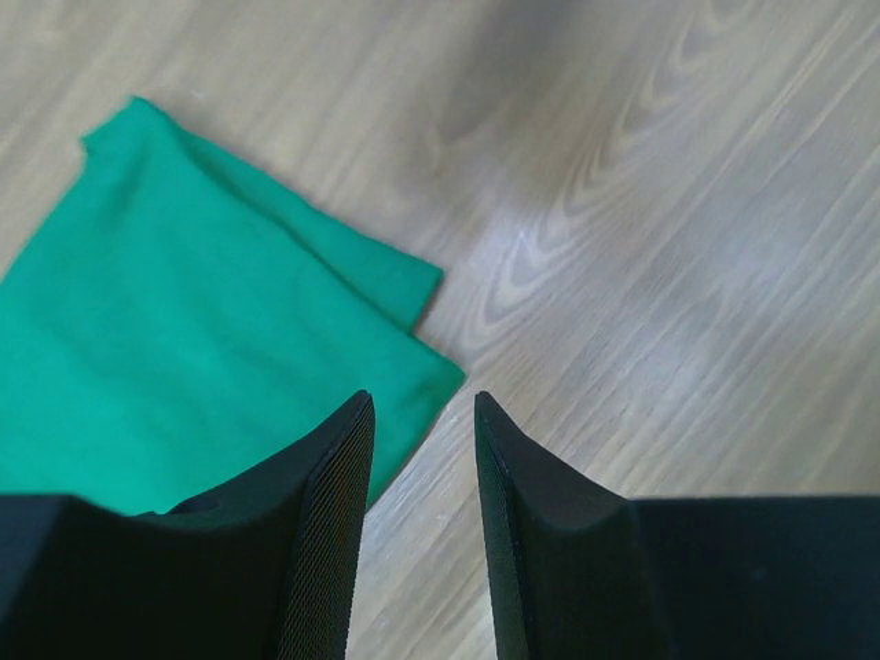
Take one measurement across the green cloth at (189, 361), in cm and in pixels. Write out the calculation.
Actual span: about 20.6 cm
Endpoints: (16, 262), (391, 478)
Span in pixels = sqrt((391 - 16)^2 + (478 - 262)^2) = 433 px
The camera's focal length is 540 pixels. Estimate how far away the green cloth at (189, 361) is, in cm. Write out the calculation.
Depth = focal length * actual span / span in pixels = 540 * 20.6 / 433 = 25.7 cm
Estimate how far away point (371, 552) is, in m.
0.26
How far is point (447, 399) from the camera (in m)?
0.26
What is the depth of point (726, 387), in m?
0.24
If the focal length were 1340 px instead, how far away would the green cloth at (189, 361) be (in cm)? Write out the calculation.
Depth = focal length * actual span / span in pixels = 1340 * 20.6 / 433 = 63.8 cm
